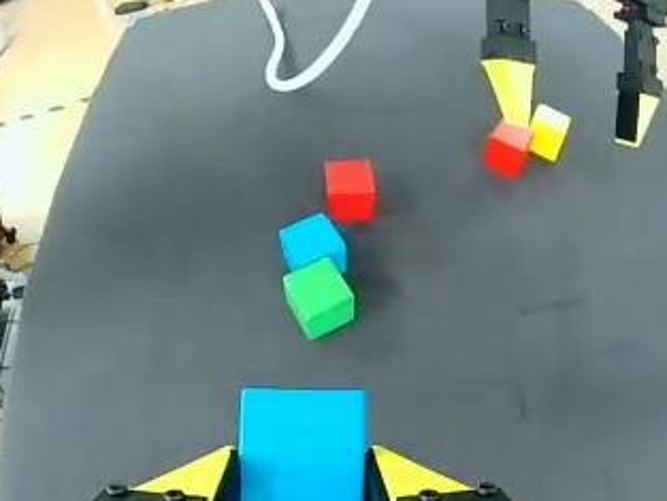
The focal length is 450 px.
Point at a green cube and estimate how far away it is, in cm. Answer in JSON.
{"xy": [320, 299], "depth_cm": 24.4}
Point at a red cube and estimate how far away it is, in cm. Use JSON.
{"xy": [350, 178], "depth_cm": 28.8}
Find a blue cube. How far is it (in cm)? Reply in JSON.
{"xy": [301, 438], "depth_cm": 10.1}
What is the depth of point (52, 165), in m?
1.507
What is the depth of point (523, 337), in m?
0.256
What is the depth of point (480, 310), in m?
0.267
